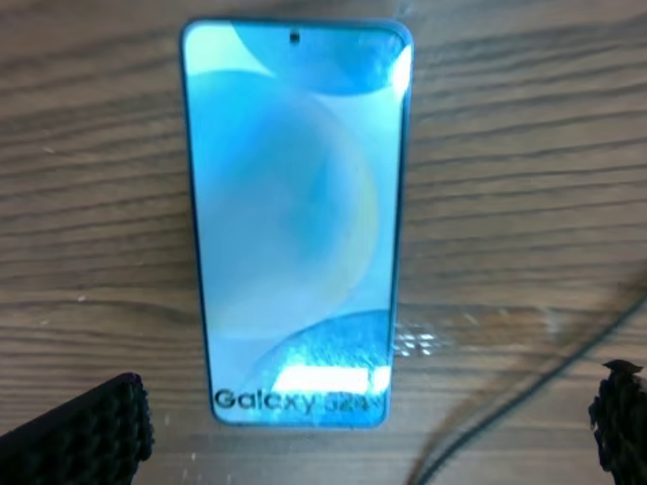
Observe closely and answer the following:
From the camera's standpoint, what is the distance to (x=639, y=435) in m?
0.074

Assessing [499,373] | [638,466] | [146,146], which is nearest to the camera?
[638,466]

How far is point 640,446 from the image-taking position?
2.91 inches

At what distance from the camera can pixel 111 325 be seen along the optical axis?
0.187 m

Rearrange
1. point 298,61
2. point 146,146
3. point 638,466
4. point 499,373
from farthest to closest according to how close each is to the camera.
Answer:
point 499,373 → point 146,146 → point 298,61 → point 638,466

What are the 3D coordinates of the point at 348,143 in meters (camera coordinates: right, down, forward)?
(0.009, -0.034, 0.151)

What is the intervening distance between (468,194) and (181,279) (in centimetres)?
11.7

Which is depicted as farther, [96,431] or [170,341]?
[170,341]

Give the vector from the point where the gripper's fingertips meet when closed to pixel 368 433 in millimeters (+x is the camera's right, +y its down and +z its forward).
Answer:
(14, 53, 103)

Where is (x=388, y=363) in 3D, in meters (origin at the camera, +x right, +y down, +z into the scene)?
(0.027, 0.049, 0.176)

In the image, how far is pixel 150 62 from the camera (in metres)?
0.155

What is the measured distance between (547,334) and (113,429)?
16.3 cm

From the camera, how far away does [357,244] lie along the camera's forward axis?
16.2 cm

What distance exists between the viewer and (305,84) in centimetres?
14.5

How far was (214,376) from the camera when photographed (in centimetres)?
18.4

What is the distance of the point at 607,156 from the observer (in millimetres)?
154

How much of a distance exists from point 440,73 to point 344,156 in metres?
0.044

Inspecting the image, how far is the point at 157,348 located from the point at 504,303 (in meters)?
0.146

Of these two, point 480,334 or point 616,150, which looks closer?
point 616,150

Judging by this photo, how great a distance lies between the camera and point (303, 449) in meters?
0.203

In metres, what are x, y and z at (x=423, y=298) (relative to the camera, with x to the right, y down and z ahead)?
(0.041, 0.023, 0.176)

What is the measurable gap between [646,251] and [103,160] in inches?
8.35

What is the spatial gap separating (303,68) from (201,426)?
0.521 feet

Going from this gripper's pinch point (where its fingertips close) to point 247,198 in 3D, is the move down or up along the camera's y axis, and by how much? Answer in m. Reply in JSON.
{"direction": "up", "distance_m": 0.050}

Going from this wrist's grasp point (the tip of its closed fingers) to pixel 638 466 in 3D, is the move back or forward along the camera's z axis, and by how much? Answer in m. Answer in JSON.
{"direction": "back", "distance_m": 0.019}

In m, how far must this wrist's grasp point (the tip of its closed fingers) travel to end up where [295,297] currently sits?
0.078
